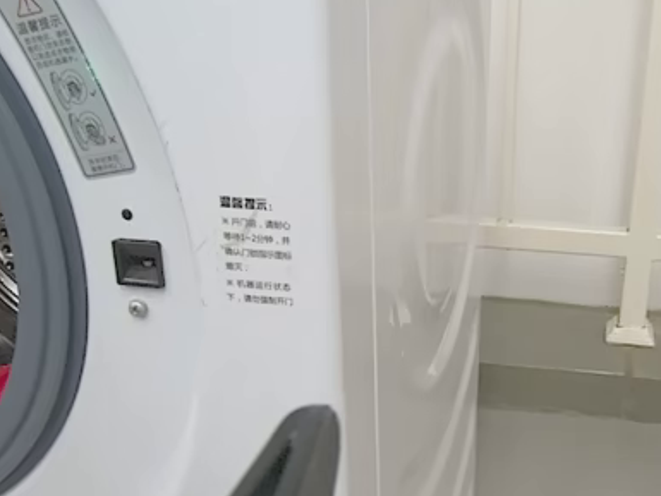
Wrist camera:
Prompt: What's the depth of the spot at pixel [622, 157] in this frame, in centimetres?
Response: approximately 111.7 cm

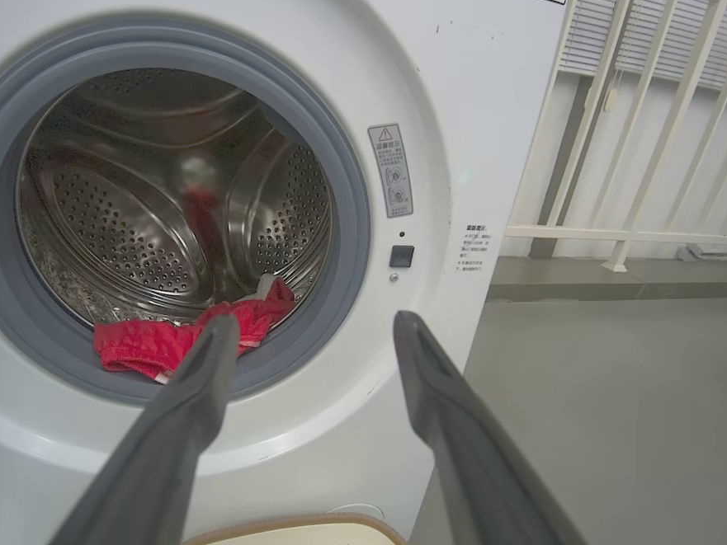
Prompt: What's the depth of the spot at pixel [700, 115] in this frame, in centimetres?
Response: approximately 155.2 cm

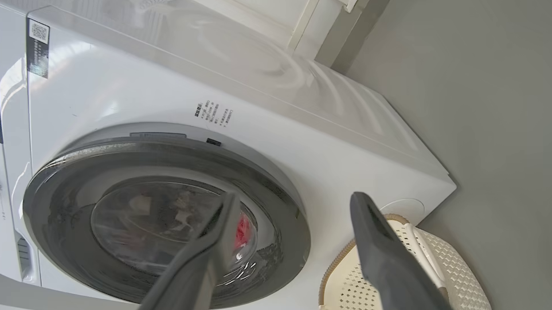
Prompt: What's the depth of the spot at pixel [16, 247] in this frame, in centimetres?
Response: approximately 52.4 cm

